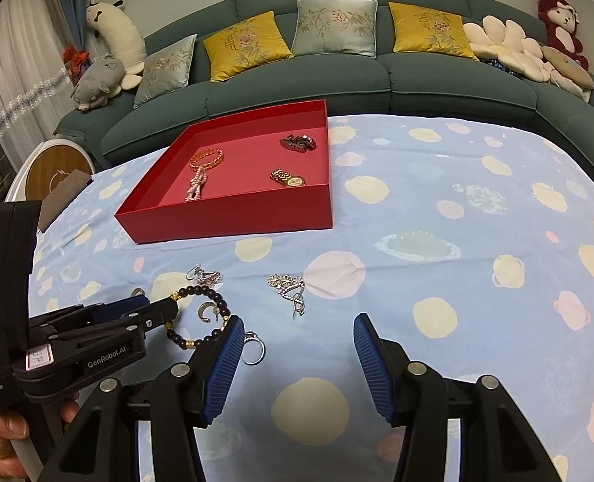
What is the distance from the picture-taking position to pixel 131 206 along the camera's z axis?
26.9cm

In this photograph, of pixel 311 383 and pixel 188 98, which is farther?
pixel 188 98

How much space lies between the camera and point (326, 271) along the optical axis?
202 mm

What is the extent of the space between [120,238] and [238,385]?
0.273 m

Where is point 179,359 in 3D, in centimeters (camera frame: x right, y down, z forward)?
(-9.0, 9.1, 17.0)

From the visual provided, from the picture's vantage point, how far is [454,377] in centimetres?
12.6

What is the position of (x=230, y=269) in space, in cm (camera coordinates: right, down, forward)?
(-5.8, 2.5, 22.1)

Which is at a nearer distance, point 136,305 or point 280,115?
point 136,305

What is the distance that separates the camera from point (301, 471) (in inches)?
4.16

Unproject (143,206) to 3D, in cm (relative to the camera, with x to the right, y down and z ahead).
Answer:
(-19.7, -4.6, 29.0)

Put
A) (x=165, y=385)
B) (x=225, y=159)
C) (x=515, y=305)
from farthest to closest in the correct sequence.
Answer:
(x=225, y=159)
(x=515, y=305)
(x=165, y=385)

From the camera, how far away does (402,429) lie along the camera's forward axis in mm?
113

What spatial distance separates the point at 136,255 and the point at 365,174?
0.923 ft

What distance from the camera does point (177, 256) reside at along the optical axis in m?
0.246

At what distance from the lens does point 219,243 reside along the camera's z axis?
0.245 meters

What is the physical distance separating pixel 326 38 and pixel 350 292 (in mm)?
1264

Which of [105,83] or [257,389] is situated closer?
[257,389]

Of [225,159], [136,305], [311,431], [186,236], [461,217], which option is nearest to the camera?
[311,431]

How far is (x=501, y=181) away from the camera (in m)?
0.238

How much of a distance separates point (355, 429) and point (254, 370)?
77 millimetres

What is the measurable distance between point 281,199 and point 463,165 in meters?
0.237

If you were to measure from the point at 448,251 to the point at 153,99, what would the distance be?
1528 millimetres

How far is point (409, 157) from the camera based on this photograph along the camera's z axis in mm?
294
